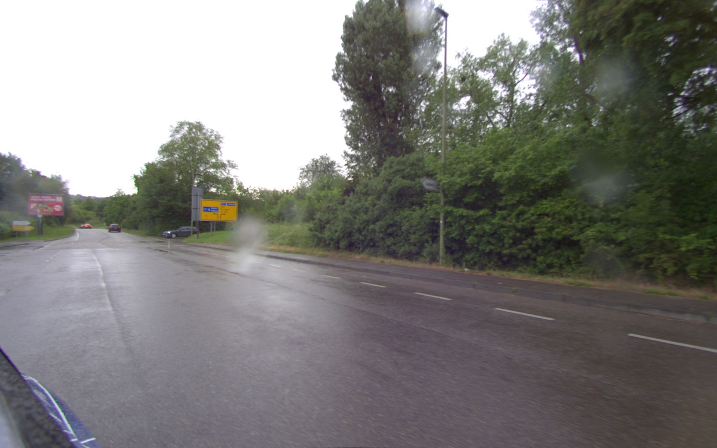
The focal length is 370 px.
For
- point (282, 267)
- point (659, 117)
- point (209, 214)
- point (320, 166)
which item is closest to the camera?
point (659, 117)

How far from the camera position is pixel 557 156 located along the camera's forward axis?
36.7 ft

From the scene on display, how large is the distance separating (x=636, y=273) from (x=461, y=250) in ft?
16.6

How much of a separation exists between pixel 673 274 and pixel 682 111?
369 cm

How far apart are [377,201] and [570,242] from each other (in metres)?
8.09

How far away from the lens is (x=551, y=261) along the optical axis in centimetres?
985

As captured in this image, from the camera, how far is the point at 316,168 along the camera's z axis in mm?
64287

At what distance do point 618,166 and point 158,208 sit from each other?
52.8 metres

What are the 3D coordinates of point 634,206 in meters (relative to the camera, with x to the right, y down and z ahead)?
(6.42, -0.36, 8.50)

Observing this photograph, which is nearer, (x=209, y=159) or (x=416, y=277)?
(x=416, y=277)

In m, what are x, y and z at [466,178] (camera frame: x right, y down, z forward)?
(3.45, -1.30, 11.29)

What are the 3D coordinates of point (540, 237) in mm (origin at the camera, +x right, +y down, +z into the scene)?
(4876, 368, 9671)

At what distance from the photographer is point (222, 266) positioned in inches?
552

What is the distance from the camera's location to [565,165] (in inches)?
381

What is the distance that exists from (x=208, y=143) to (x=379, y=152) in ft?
96.8

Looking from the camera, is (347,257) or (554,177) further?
(347,257)

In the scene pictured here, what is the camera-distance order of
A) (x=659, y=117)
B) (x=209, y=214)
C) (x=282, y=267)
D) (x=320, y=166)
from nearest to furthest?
(x=659, y=117), (x=282, y=267), (x=209, y=214), (x=320, y=166)

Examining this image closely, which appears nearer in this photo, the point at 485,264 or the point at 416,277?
the point at 416,277

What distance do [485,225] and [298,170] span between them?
5777 centimetres

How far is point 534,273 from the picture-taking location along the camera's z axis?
1013 centimetres

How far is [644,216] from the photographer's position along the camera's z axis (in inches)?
311

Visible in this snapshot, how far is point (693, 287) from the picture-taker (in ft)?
25.3

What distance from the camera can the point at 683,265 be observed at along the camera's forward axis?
7.56 metres
